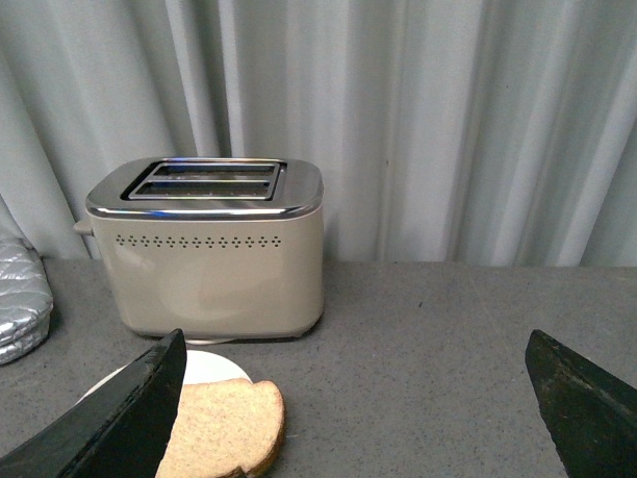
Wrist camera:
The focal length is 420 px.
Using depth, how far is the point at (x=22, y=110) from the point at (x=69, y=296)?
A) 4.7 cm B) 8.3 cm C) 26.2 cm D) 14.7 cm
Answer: C
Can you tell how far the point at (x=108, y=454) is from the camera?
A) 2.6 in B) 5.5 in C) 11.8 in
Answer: A
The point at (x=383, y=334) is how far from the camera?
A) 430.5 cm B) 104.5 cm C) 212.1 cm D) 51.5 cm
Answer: D
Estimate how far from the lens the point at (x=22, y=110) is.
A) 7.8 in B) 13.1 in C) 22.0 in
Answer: C
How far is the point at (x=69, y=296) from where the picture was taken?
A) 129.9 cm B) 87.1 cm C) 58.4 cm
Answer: C
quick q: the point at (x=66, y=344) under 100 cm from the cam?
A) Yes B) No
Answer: A
